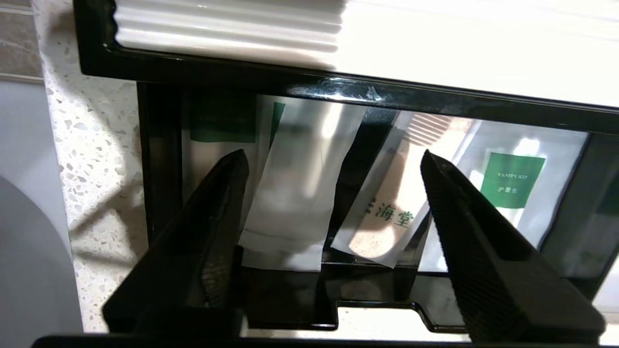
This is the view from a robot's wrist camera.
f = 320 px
Q: How far into the scene is the green label near (512, 181), counting from the camera?
A: Somewhere near 15.6 cm.
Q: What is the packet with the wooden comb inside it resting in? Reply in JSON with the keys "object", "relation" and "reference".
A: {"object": "packet with a comb", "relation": "in", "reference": "box"}
Q: In this picture, how far from the camera is point (69, 148)?
A: That's 15.7 cm.
Q: What's the depth of point (563, 170) in this frame?
A: Its depth is about 15.8 cm.
Q: Where along the depth axis is point (43, 230), counting from the camera?
A: Close to 80.9 cm.
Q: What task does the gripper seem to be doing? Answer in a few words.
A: Picking up or sorting toiletry packets
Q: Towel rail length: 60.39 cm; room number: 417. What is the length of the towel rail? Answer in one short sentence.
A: The towel rail is 60.39 cm long.
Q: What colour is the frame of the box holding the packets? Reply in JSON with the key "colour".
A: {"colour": "black"}
